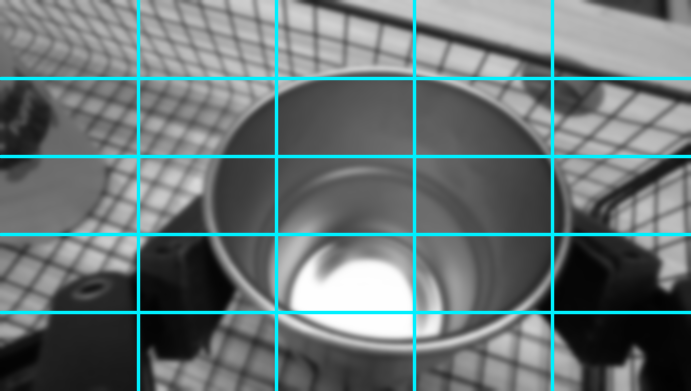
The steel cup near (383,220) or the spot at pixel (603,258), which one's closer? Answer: the spot at pixel (603,258)
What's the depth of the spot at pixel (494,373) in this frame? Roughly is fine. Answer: 14 centimeters
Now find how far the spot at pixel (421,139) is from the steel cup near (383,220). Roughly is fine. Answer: 4 centimeters
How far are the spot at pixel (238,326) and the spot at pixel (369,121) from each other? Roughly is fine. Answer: 11 centimeters
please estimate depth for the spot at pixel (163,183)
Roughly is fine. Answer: 18 centimeters
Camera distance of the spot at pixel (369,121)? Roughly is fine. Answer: 10 centimeters
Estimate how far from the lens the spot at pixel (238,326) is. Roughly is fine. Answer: 15 centimeters
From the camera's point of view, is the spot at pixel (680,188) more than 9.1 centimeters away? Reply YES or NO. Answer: YES
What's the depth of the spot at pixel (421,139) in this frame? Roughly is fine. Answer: 10 centimeters
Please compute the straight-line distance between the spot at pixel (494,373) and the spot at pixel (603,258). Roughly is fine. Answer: 10 centimeters
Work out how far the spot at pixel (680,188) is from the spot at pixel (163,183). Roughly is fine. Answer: 27 centimeters
